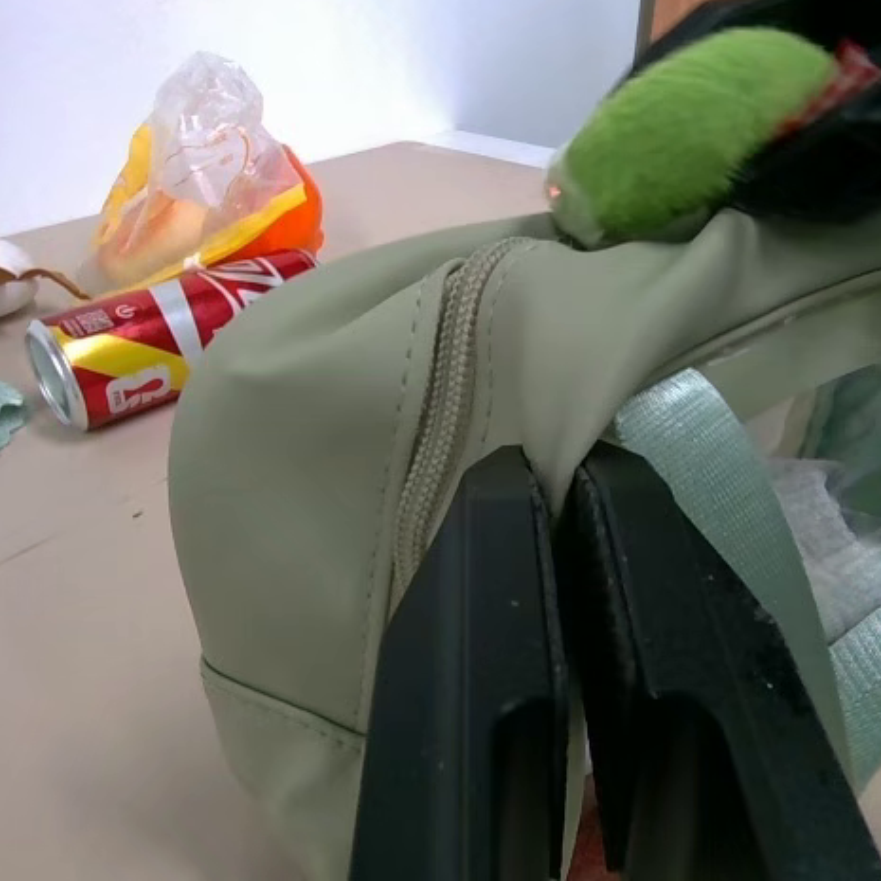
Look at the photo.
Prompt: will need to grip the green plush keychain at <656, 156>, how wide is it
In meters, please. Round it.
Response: That'd be about 0.02 m.

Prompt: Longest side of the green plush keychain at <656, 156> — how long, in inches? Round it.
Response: I make the green plush keychain at <656, 156> about 2 in.

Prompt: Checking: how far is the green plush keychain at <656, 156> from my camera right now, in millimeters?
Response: Maybe 116 mm.

